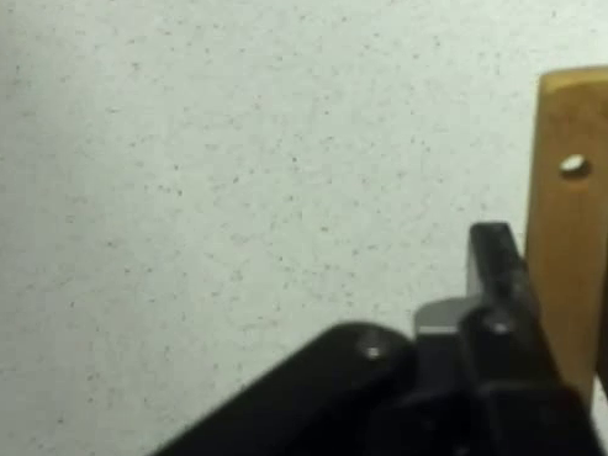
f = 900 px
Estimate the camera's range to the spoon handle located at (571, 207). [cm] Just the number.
14.1
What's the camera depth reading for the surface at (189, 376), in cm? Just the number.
36.0
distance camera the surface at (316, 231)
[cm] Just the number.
36.1
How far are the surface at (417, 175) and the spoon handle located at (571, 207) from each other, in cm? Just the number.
21.5
